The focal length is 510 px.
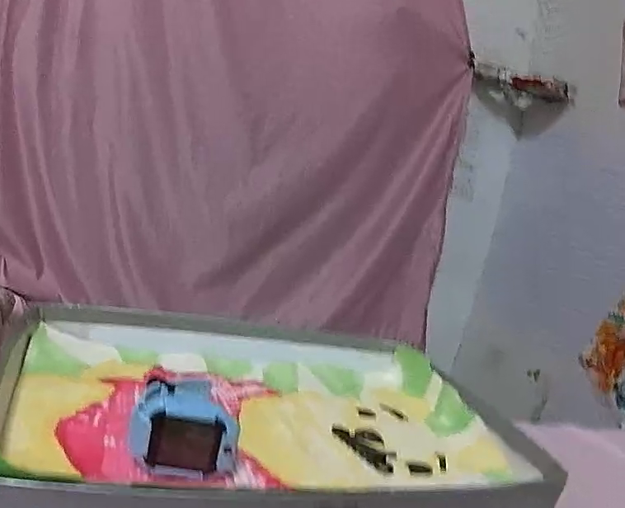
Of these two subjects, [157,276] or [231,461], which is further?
[157,276]

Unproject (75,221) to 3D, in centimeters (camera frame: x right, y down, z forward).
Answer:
(-62.1, -11.4, 125.9)

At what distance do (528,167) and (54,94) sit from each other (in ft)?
4.604

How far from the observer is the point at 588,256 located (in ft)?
4.142

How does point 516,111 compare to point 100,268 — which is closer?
point 100,268

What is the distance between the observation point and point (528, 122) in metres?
1.573

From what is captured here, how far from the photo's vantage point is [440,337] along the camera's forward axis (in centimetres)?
167.1

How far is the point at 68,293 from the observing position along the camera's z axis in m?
1.288

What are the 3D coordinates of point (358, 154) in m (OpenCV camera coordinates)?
(0.132, -0.286, 1.428)

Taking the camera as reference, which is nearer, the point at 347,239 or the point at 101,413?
the point at 101,413

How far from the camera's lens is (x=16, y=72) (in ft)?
3.694

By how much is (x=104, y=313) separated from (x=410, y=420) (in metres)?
0.268

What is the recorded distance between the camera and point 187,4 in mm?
1215

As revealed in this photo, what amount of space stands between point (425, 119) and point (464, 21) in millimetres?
378

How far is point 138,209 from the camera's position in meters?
1.302

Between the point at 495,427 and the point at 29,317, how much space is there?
0.374 m

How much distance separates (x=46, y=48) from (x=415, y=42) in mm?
1002

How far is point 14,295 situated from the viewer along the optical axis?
1.089 m

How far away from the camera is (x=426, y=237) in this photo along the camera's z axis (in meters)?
1.556

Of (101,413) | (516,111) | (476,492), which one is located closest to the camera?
(476,492)

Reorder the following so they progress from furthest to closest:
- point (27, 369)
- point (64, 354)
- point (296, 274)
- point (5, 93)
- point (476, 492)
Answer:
point (296, 274) > point (5, 93) > point (64, 354) > point (27, 369) > point (476, 492)

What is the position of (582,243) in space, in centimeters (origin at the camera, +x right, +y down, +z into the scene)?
(75.4, -7.5, 129.0)

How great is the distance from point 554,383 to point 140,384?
49.46 inches
